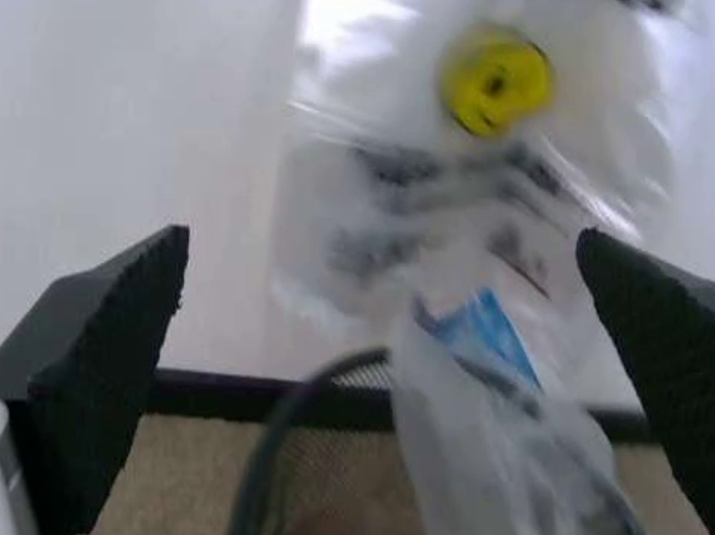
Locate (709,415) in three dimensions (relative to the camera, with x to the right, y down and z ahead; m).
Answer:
(0.063, 0.020, 0.090)

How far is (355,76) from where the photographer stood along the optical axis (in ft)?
1.142

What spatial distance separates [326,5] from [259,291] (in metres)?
0.230

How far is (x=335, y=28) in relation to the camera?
339 millimetres

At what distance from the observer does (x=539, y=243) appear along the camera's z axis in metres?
0.454

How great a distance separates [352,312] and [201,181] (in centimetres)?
15.6

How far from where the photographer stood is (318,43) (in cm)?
34.2

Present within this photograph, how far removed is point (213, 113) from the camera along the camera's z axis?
0.396m

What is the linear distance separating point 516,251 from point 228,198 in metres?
0.270

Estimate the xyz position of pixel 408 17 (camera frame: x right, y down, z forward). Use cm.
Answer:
(3.6, -13.0, 33.8)

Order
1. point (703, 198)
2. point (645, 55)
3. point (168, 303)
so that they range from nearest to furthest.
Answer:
point (168, 303)
point (645, 55)
point (703, 198)

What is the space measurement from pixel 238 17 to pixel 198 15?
2.9 cm

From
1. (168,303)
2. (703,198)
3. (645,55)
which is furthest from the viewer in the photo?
(703,198)

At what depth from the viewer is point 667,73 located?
0.356 meters

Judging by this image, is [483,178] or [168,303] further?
[483,178]

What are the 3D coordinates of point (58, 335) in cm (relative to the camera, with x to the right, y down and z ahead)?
(-5.0, 0.9, 8.1)

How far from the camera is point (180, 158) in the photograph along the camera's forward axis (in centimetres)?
41.1

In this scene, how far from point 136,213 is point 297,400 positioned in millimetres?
237

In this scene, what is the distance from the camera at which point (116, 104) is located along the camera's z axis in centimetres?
38.0

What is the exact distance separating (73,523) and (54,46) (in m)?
0.360

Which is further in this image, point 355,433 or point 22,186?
point 355,433

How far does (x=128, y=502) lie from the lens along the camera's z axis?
0.481 metres
